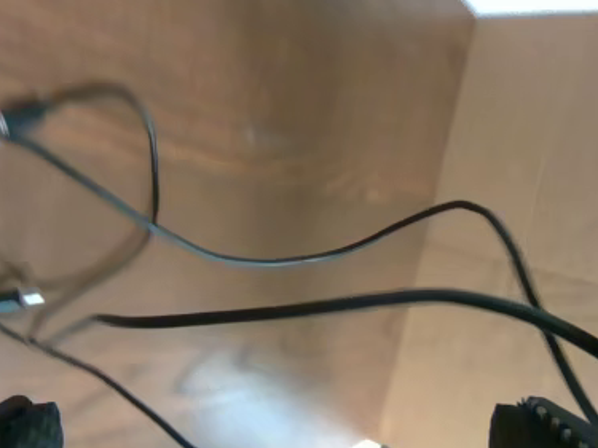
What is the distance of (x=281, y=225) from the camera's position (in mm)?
590

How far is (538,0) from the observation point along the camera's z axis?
83.2 cm

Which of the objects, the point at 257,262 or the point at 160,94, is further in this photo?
the point at 257,262

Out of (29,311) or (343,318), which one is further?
(343,318)

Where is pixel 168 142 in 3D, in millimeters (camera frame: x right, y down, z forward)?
(-109, -68, 431)

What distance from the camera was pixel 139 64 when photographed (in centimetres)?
39.4

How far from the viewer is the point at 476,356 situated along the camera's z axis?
3.014 feet

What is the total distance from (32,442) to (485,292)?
35.74 inches

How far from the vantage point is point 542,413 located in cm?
8.6

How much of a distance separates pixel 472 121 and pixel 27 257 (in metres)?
0.787

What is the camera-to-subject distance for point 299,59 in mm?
551

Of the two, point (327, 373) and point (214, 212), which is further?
point (327, 373)

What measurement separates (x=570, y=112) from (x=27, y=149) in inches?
31.64

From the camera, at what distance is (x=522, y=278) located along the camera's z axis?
0.873 metres

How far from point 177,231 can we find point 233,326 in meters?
0.145

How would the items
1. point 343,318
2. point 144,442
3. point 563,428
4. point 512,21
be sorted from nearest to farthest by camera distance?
point 563,428
point 144,442
point 343,318
point 512,21

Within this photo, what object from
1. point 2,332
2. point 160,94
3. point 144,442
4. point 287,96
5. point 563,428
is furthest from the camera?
point 287,96

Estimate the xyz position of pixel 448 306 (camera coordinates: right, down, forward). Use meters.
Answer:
(0.272, 0.151, 0.949)

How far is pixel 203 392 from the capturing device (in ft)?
1.767

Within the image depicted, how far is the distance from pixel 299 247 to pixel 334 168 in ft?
0.364

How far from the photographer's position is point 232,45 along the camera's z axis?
46.8 cm

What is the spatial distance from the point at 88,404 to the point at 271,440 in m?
0.322

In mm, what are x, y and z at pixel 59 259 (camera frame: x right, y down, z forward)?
(-175, 26, 371)
